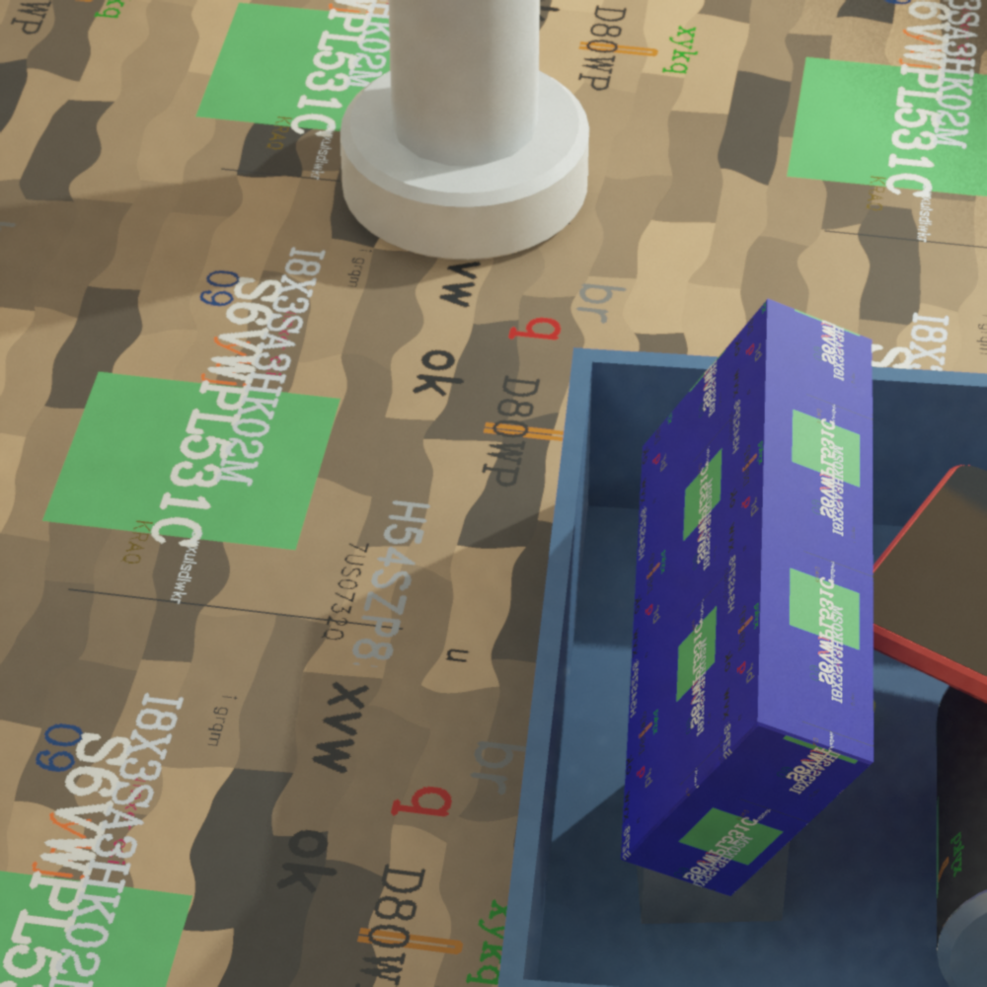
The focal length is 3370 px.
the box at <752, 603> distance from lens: 1.04 meters.
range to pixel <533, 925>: 1.06 meters.
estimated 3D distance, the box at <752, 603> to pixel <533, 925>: 0.12 meters.
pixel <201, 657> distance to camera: 1.22 meters.
